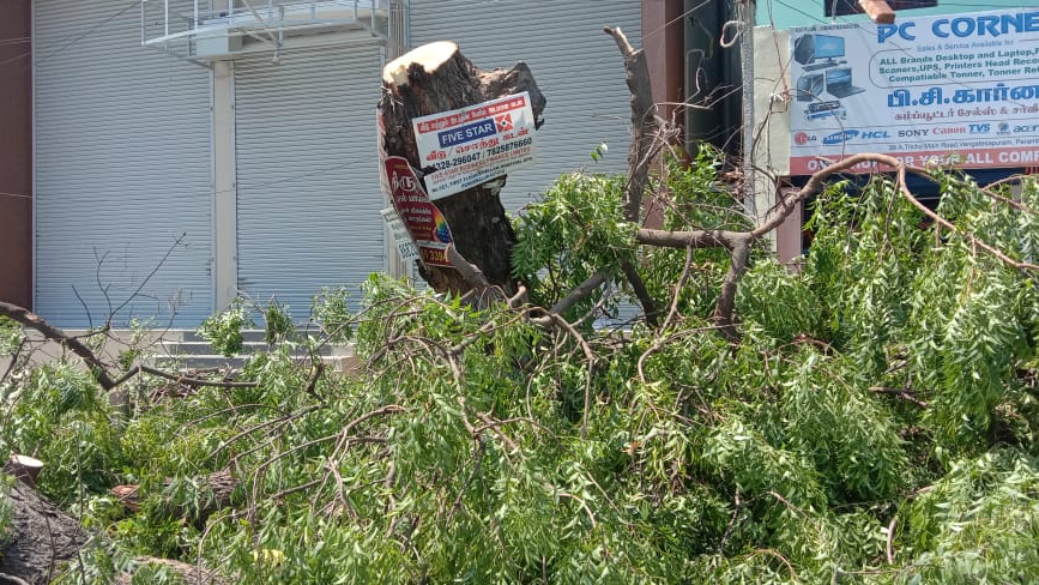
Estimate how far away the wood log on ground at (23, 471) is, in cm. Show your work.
Edges: (7, 462), (39, 476)
True span: about 17.5 cm
Span in pixels = sqrt((39 - 7)^2 + (476 - 462)^2) = 35 px
Focal length: about 970 px
Distance = focal length * true span / span in pixels = 970 * 17.5 / 35 = 485.0 cm
